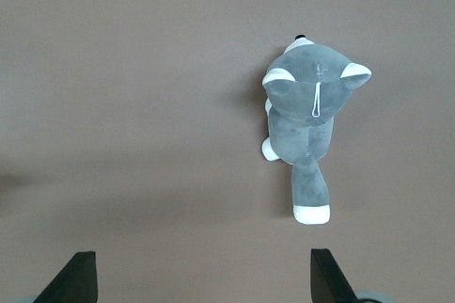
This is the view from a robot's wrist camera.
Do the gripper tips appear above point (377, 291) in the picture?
Yes.
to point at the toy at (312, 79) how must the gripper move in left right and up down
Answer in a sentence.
In its own frame, the gripper should go toward the toy at (312, 79) by 12.1 cm right and 8.0 cm up.
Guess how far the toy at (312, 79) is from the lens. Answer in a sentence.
Measured from the camera, the toy at (312, 79) is 46.2 cm away.
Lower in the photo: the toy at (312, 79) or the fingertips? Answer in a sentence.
In the photo, the fingertips appear lower than the toy at (312, 79).
